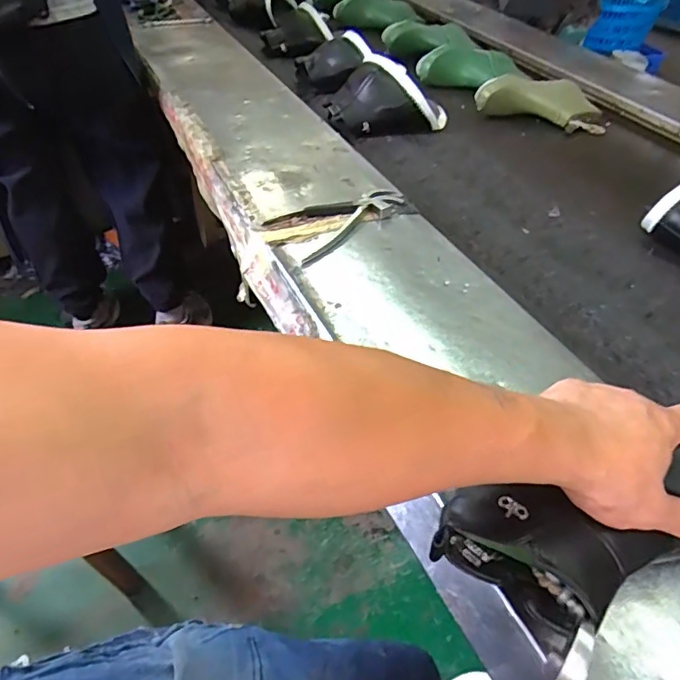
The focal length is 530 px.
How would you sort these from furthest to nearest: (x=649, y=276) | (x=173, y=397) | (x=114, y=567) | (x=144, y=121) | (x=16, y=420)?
(x=144, y=121)
(x=114, y=567)
(x=649, y=276)
(x=173, y=397)
(x=16, y=420)

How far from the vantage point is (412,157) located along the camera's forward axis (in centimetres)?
96.2

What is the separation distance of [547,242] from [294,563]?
77.9 centimetres

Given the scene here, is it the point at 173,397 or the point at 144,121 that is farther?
the point at 144,121

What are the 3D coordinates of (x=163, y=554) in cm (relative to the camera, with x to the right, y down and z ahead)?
(-35.0, 42.5, 105.9)

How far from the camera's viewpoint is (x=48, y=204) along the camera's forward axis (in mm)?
1195

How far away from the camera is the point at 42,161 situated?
1.102 metres

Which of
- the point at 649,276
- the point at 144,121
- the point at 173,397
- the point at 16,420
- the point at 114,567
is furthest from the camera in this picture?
the point at 144,121

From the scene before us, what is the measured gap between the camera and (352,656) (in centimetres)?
54.6

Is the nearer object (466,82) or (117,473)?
(117,473)

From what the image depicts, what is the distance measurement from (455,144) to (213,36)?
66.3 centimetres

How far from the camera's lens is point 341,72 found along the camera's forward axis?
1.125 meters

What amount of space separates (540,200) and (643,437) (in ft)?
2.061

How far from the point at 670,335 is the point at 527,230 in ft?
0.836

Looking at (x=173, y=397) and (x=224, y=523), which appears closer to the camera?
(x=173, y=397)

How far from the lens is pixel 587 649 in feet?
0.968

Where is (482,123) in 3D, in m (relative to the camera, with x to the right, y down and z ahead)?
(0.294, -0.446, 1.100)

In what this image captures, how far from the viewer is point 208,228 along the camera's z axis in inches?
71.86

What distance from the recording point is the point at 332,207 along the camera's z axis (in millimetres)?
730

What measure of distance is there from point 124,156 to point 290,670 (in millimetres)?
1059

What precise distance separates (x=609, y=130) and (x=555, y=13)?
1121mm

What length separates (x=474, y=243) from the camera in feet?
2.525

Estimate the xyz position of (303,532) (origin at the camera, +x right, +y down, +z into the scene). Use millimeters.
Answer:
(-78, 414, 1149)
